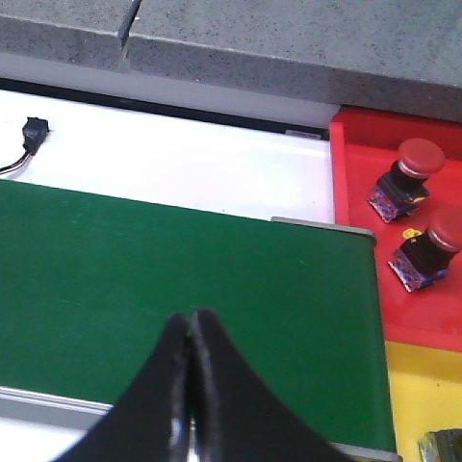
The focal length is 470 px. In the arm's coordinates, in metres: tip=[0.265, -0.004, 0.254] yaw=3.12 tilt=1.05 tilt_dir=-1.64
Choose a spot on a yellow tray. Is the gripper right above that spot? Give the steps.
Yellow tray: at (441, 389)
Spot straight below the gripper: below the picture
Error right in the picture ≈ 0.199 m
Error up in the picture ≈ 0.077 m
Picture right, in the arm's axes = (cos(yaw), sin(yaw)) = (cos(3.12), sin(3.12)) = (-1.000, 0.022)
Picture up, in the arm's axes = (-sin(yaw), cos(yaw)) = (-0.022, -1.000)
Move = error right · picture right + error up · picture up = 0.199 · (-1.000, 0.022) + 0.077 · (-0.022, -1.000) = (-0.201, -0.073) m
Target = tip + move = (0.265, -0.004) + (-0.201, -0.073) = (0.064, -0.077) m
Distance to move = √((-0.201)² + (-0.073)²) = 0.214 m
Lined up (within 0.02 m)? 0.214 ≥ 0.02, so no
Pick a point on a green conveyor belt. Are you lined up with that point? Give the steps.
Green conveyor belt: at (21, 286)
Spot straight below the gripper: below the picture
Error right in the picture ≈ -0.100 m
Error up in the picture ≈ 0.114 m
Picture right, in the arm's axes = (cos(yaw), sin(yaw)) = (cos(3.12), sin(3.12)) = (-1.000, 0.022)
Picture up, in the arm's axes = (-sin(yaw), cos(yaw)) = (-0.022, -1.000)
Move = error right · picture right + error up · picture up = -0.100 · (-1.000, 0.022) + 0.114 · (-0.022, -1.000) = (0.097, -0.116) m
Target = tip + move = (0.265, -0.004) + (0.097, -0.116) = (0.362, -0.120) m
Distance to move = √(0.097² + (-0.116)²) = 0.151 m
Lined up (within 0.02 m)? 0.151 ≥ 0.02, so no
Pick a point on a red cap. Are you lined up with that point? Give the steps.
Red cap: at (455, 230)
Spot straight below the gripper: below the picture
Error right in the picture ≈ 0.203 m
Error up in the picture ≈ 0.164 m
Picture right, in the arm's axes = (cos(yaw), sin(yaw)) = (cos(3.12), sin(3.12)) = (-1.000, 0.022)
Picture up, in the arm's axes = (-sin(yaw), cos(yaw)) = (-0.022, -1.000)
Move = error right · picture right + error up · picture up = 0.203 · (-1.000, 0.022) + 0.164 · (-0.022, -1.000) = (-0.207, -0.160) m
Target = tip + move = (0.265, -0.004) + (-0.207, -0.160) = (0.058, -0.164) m
Distance to move = √((-0.207)² + (-0.160)²) = 0.262 m
Lined up (within 0.02 m)? 0.262 ≥ 0.02, so no
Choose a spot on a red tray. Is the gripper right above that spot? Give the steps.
Red tray: at (449, 315)
Spot straight below the gripper: below the picture
Error right in the picture ≈ 0.226 m
Error up in the picture ≈ 0.137 m
Picture right, in the arm's axes = (cos(yaw), sin(yaw)) = (cos(3.12), sin(3.12)) = (-1.000, 0.022)
Picture up, in the arm's axes = (-sin(yaw), cos(yaw)) = (-0.022, -1.000)
Move = error right · picture right + error up · picture up = 0.226 · (-1.000, 0.022) + 0.137 · (-0.022, -1.000) = (-0.229, -0.132) m
Target = tip + move = (0.265, -0.004) + (-0.229, -0.132) = (0.036, -0.136) m
Distance to move = √((-0.229)² + (-0.132)²) = 0.264 m
Lined up (within 0.02 m)? 0.264 ≥ 0.02, so no
